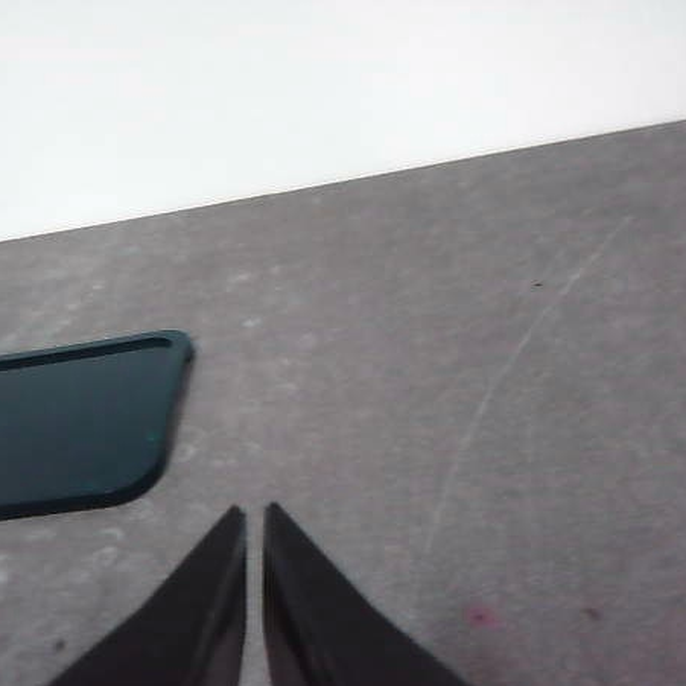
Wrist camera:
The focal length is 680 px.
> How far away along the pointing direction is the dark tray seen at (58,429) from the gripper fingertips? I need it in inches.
Approximately 9.8 in.
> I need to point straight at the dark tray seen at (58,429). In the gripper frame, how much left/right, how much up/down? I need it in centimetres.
The gripper should go 11.1 cm to the left and 10.6 cm down.
